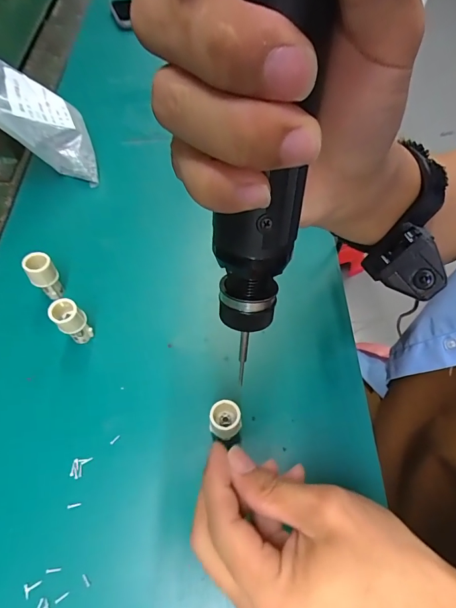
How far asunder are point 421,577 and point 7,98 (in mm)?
459

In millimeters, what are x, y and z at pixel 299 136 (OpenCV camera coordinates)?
(21, -47, 110)

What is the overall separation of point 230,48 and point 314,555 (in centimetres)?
17.9

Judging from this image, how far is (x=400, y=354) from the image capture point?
32.9 centimetres

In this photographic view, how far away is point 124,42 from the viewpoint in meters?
0.55

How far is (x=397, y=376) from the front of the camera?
12.92 inches

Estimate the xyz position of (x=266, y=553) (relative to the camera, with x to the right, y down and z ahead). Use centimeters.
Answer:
(1.7, 10.7, 15.5)

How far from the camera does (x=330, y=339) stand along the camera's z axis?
1.022 ft

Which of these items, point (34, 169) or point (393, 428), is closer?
point (393, 428)

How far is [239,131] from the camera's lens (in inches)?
4.20

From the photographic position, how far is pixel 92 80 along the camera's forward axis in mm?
496

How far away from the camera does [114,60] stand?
1.743 ft

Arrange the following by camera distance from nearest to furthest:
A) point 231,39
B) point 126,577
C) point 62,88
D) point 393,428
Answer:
1. point 231,39
2. point 126,577
3. point 393,428
4. point 62,88

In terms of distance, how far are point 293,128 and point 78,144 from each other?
1.104 ft

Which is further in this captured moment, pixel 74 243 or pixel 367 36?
pixel 74 243

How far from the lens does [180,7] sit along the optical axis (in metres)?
0.10

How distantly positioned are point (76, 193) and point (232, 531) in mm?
353

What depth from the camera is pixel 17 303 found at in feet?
1.07

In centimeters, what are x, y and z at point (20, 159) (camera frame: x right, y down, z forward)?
(-20.6, -14.3, 40.9)

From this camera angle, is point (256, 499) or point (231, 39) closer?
point (231, 39)

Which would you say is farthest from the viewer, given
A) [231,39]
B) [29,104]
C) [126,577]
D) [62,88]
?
[62,88]

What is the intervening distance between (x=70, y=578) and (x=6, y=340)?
0.18m

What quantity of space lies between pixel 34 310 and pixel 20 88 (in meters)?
0.22
